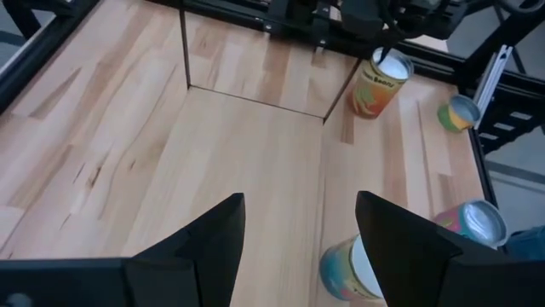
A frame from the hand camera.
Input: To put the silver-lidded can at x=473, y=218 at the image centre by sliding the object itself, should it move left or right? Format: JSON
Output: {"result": "left"}
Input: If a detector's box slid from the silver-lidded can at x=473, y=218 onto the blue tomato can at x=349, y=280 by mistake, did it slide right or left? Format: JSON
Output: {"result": "left"}
